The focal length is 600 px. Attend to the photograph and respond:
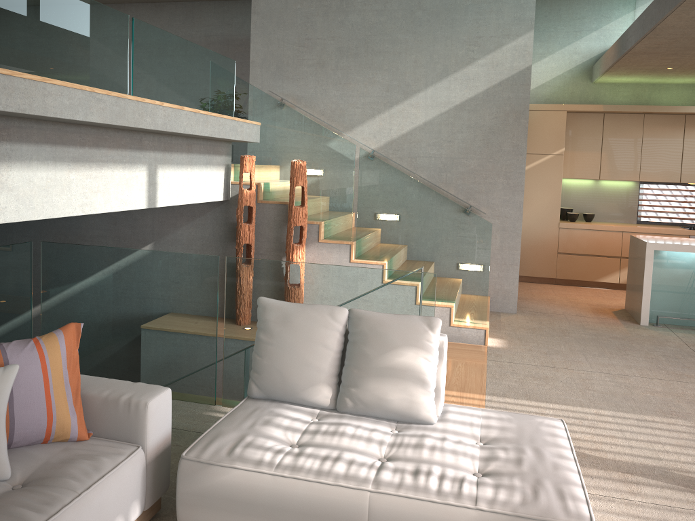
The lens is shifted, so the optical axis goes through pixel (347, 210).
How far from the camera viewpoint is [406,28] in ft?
22.5

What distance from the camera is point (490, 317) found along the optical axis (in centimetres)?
652

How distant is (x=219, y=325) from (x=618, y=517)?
3.92 m

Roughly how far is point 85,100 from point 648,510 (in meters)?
3.59

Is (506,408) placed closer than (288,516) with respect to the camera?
No

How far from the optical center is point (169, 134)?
4747mm

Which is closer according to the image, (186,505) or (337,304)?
(186,505)

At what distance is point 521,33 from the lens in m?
6.56

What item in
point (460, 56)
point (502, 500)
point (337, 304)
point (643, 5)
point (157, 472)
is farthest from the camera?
point (643, 5)

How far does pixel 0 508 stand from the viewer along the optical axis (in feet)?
6.46

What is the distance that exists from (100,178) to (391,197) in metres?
2.67

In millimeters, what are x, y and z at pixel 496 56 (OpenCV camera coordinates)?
(1649, -1700, 6637)

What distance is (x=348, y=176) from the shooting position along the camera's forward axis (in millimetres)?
5761

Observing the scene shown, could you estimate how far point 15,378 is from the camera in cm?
231

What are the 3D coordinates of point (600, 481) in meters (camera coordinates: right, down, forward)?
(1.32, 1.41, 3.12)

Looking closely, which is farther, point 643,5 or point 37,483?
point 643,5

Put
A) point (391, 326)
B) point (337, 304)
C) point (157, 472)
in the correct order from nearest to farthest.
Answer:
1. point (157, 472)
2. point (391, 326)
3. point (337, 304)

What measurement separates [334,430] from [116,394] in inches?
37.5

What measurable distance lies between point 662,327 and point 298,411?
16.5ft

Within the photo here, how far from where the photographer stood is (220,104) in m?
5.46

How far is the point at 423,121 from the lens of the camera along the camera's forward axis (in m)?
6.87

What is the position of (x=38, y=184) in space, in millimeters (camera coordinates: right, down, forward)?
(-1777, -146, 3447)

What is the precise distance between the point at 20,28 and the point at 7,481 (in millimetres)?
2223
